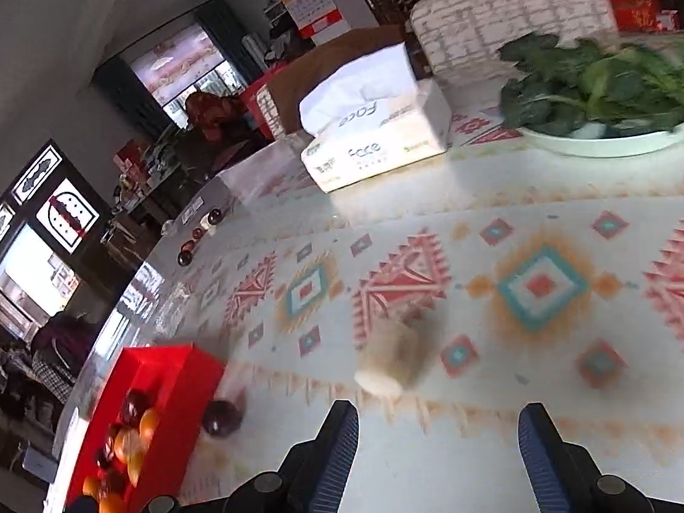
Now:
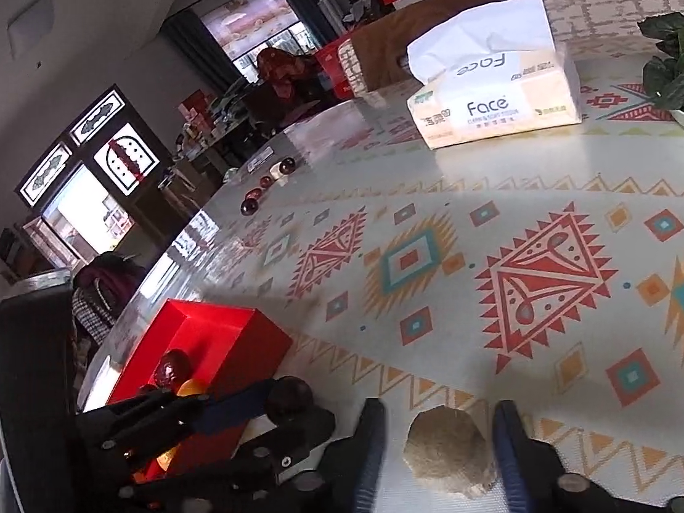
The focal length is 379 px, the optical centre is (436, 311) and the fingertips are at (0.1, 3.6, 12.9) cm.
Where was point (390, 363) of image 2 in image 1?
[292, 372]
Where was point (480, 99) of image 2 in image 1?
[357, 146]
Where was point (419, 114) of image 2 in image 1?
[311, 164]
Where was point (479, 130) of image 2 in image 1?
[361, 171]
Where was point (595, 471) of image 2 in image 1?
[431, 430]
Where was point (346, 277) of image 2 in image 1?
[262, 311]
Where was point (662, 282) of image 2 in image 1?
[488, 279]
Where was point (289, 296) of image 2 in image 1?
[220, 332]
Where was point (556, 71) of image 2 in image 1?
[416, 112]
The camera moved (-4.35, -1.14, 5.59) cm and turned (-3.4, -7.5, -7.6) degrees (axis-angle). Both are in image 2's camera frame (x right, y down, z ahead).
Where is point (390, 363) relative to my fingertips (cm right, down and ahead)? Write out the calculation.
In image 1: (292, 372)
Lens distortion: too large to triangulate
Depth: about 19.5 cm
Right of the camera = (x - centre x) * depth / focal length = (390 - 436) * 19.5 / 379 = -2.4 cm
Down from the camera = (y - centre y) * depth / focal length = (363 - 311) * 19.5 / 379 = 2.7 cm
From the fingertips = (right, down, depth) - fingertips = (-2.4, 2.7, 19.5) - (0.1, 3.6, 12.9) = (-2.5, -0.9, 6.6) cm
Would closing now pinch that exact spot? no
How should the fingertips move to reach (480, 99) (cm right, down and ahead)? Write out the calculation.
In image 1: (357, 146)
Lens distortion: too large to triangulate
Depth: about 26.8 cm
Right of the camera: about 3.5 cm
Down from the camera: about -17.0 cm
From the fingertips = (right, down, depth) - fingertips = (3.5, -17.0, 26.8) - (0.1, 3.6, 12.9) = (3.4, -20.6, 13.9) cm
Would closing now pinch that exact spot? no
